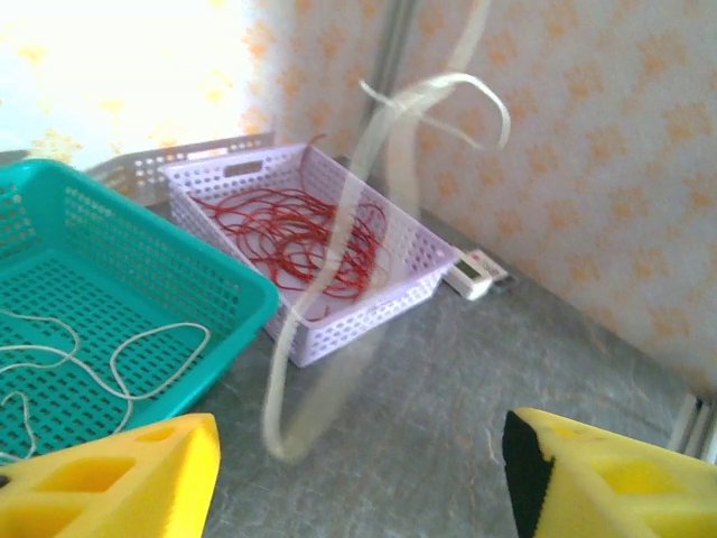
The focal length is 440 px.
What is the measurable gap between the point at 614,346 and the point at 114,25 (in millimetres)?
772

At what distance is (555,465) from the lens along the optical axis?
68 millimetres

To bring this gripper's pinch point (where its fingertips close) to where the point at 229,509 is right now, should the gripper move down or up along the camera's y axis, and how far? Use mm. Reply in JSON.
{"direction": "down", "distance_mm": 163}

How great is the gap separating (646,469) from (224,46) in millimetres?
676

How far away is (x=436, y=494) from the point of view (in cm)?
40.9

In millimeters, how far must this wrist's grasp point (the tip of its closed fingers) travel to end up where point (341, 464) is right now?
351

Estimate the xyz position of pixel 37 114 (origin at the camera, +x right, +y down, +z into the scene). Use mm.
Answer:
(-360, -177, 498)

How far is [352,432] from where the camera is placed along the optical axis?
0.440 meters

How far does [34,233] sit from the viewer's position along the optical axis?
1.671 feet

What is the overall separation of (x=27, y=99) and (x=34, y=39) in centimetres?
6.4

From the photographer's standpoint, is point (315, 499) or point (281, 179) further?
point (281, 179)

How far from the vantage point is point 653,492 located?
0.205 ft

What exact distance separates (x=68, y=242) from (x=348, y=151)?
0.567m

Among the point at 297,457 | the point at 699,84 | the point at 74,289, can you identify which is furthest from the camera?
the point at 699,84

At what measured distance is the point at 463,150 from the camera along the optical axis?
79.4 centimetres

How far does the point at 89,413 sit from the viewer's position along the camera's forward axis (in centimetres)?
39.1

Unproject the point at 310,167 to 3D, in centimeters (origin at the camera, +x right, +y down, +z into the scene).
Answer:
(-7.0, -17.0, 72.9)

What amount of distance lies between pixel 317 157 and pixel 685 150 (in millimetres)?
513

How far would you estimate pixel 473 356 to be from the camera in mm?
555

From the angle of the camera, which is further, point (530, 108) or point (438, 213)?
point (438, 213)

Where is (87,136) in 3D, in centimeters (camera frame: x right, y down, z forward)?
(-33.3, -16.8, 54.9)

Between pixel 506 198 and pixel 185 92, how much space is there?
0.539 meters

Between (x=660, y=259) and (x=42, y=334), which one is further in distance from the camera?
(x=660, y=259)

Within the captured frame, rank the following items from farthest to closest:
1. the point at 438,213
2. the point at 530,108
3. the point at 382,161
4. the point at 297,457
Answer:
the point at 382,161 > the point at 438,213 > the point at 530,108 > the point at 297,457

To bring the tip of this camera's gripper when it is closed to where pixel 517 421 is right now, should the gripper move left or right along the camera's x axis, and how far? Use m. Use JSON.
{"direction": "right", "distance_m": 0.030}

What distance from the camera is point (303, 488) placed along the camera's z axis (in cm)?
38.7

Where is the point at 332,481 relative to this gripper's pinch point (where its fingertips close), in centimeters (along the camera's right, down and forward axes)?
(-2.0, 15.7, 30.4)
